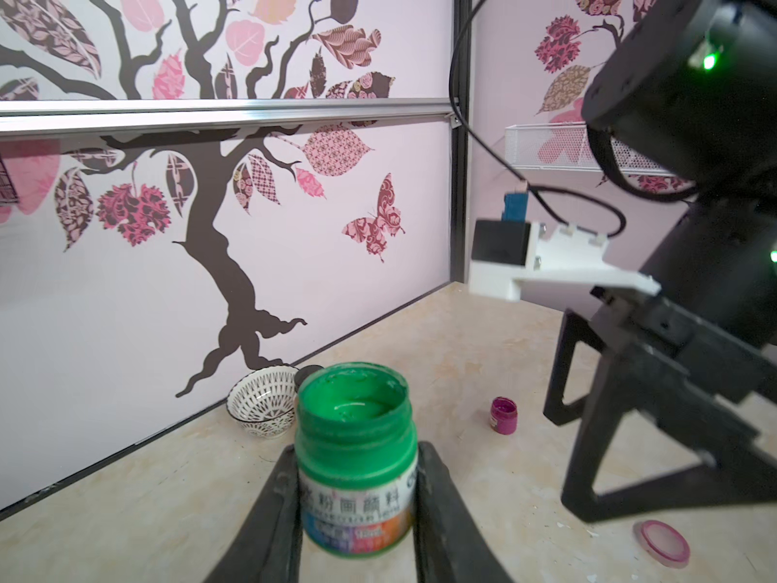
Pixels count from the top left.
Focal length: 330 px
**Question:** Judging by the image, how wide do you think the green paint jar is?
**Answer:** Side to side, the width of the green paint jar is about 2.9 cm.

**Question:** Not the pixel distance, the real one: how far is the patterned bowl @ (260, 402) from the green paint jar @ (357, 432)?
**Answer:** Going straight from the patterned bowl @ (260, 402) to the green paint jar @ (357, 432) covers 47.4 cm.

